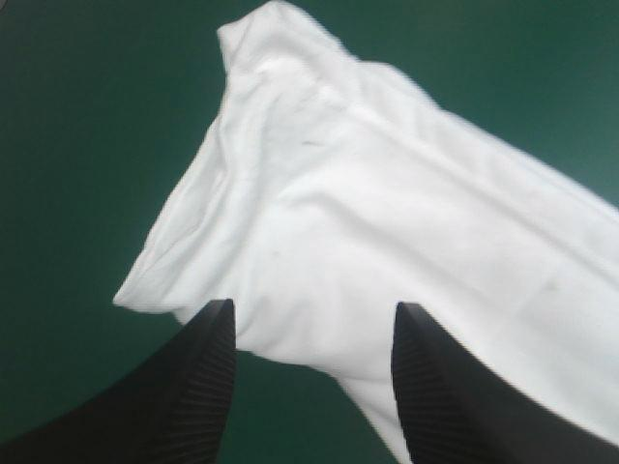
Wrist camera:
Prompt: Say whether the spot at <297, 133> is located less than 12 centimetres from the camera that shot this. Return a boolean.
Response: False

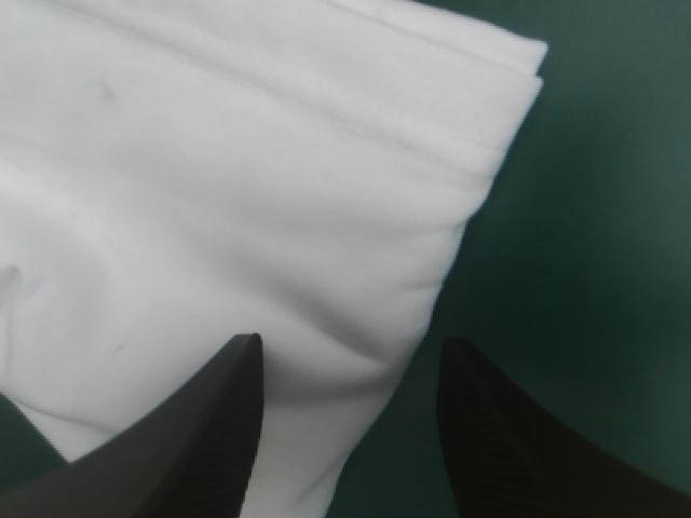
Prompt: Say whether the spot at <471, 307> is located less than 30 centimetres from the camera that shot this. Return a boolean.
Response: True

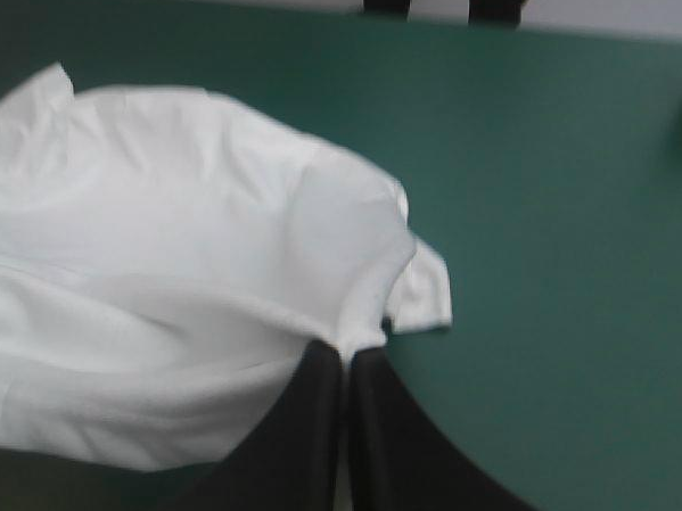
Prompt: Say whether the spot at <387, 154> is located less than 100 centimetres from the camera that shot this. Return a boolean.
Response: True

